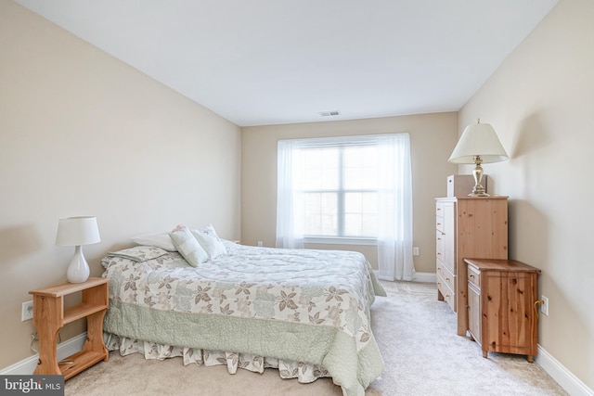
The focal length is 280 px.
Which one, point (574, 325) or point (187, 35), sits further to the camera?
point (187, 35)

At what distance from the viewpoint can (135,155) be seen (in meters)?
2.77

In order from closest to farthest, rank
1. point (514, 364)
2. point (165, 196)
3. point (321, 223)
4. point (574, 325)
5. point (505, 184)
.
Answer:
point (574, 325)
point (514, 364)
point (505, 184)
point (165, 196)
point (321, 223)

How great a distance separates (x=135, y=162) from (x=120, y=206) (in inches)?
17.9

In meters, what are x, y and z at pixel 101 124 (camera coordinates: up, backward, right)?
(0.63, -2.43, -1.67)

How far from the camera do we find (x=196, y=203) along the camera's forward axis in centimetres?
374

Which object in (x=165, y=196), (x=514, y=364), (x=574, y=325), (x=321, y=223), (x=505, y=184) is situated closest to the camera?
(x=574, y=325)

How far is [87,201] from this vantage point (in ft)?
7.57

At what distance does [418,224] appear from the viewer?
4.26m

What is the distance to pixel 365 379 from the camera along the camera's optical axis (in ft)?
5.63

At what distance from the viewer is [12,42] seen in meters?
1.84

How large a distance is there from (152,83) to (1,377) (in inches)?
104

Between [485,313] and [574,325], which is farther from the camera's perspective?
[485,313]

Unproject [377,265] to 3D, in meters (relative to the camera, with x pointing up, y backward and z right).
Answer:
(-1.05, -4.40, 1.24)

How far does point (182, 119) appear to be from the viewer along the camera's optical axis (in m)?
3.46

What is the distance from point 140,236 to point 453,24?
3185mm

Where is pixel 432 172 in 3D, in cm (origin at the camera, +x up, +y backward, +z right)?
(37, -421, 201)

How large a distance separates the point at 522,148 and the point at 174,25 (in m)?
2.91

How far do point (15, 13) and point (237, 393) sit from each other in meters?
2.82

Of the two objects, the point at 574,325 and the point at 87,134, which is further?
the point at 87,134

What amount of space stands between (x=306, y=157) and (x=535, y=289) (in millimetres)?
3394

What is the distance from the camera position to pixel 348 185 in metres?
4.59

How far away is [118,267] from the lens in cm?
227
